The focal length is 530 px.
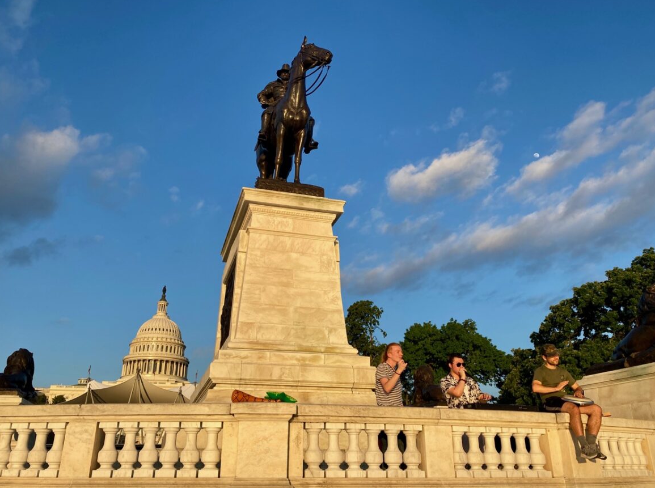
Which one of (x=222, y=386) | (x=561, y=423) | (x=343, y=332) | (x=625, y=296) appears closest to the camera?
(x=561, y=423)

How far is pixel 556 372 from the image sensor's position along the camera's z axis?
7.80 meters

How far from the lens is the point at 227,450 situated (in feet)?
19.7

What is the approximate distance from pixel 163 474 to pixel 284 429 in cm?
141

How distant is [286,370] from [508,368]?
161 feet

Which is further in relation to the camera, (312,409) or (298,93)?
(298,93)

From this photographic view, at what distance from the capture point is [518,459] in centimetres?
686

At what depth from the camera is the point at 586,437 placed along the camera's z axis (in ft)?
22.0

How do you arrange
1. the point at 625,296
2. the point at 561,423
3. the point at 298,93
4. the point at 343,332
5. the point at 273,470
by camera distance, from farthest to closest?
the point at 625,296
the point at 298,93
the point at 343,332
the point at 561,423
the point at 273,470

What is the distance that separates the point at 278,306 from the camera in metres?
11.5

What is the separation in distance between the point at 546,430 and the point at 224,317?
851cm

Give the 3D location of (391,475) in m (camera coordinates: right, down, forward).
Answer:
(0.76, 2.74, 6.26)

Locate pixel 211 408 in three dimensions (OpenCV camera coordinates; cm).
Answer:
(-135, 191, 617)

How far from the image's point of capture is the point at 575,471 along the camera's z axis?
6.77m

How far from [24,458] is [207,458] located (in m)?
2.15

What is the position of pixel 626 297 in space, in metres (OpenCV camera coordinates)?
(22.17, 3.95, 39.31)

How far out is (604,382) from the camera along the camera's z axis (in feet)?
39.6

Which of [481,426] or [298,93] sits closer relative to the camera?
[481,426]

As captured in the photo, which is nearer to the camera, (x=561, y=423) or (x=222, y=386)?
(x=561, y=423)

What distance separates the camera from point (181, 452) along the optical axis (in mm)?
6065

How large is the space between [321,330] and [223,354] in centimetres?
224

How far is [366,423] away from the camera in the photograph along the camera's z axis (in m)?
6.51

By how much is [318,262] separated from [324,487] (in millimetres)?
6820
